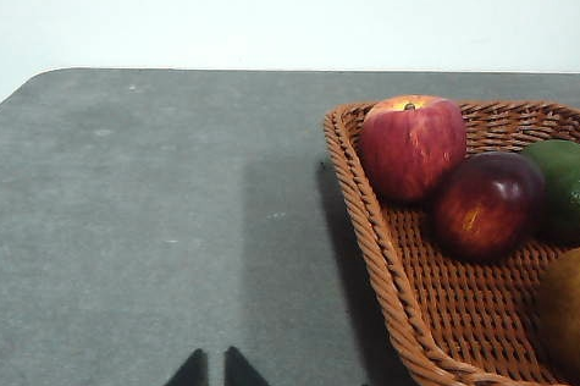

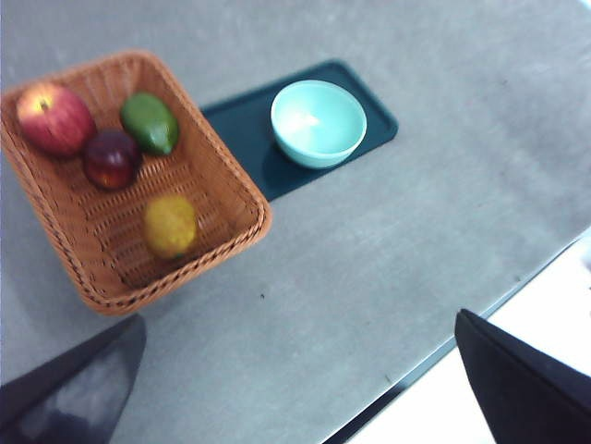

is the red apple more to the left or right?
Left.
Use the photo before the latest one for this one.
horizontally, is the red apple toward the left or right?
Right.
